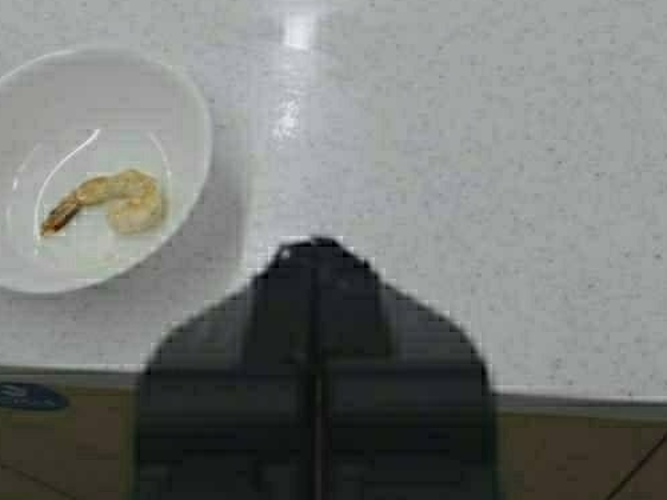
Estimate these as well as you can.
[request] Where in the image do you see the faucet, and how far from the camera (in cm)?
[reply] I don't see a faucet.
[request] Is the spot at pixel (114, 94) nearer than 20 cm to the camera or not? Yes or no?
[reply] No
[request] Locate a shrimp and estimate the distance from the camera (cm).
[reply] (112, 199), 43.8 cm
